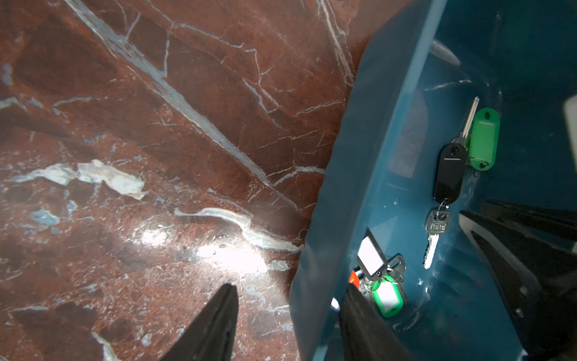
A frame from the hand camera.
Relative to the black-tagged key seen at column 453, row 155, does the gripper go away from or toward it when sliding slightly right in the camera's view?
toward

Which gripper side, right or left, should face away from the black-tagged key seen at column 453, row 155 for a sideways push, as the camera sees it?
left

